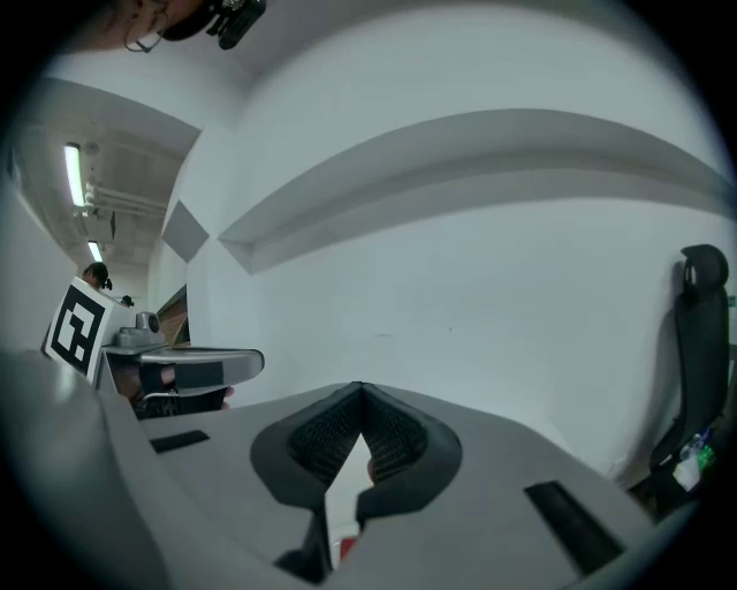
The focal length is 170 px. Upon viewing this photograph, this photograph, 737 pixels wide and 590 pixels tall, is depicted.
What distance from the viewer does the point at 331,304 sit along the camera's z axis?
0.517 meters

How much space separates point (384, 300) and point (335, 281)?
0.160 metres

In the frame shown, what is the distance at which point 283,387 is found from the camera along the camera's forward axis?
0.608 metres

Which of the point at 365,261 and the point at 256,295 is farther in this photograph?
the point at 256,295

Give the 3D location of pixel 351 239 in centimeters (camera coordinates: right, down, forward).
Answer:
(-4.8, -16.5, 49.1)

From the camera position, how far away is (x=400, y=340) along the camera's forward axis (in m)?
0.435

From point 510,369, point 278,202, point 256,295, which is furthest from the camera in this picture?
point 256,295

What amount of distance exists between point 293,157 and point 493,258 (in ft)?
1.918

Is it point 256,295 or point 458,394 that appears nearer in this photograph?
point 458,394

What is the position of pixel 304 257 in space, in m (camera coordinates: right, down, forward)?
(-0.215, -0.129, 0.562)

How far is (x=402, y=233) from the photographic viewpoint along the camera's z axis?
43.4 centimetres

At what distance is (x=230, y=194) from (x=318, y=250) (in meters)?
0.459

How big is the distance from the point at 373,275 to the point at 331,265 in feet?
0.473

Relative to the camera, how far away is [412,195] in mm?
422

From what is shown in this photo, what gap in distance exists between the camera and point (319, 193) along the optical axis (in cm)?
46.7

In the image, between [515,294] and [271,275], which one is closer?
[515,294]

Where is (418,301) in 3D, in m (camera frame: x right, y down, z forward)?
(0.124, 0.014, 0.419)

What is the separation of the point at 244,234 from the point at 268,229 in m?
0.105

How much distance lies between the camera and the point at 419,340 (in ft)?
1.365

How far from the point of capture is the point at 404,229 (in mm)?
432

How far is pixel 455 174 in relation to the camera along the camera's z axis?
37.6 centimetres

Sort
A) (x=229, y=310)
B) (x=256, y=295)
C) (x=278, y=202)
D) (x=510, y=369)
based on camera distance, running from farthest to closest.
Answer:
(x=256, y=295), (x=229, y=310), (x=278, y=202), (x=510, y=369)

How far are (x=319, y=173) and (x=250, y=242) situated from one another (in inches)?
19.69
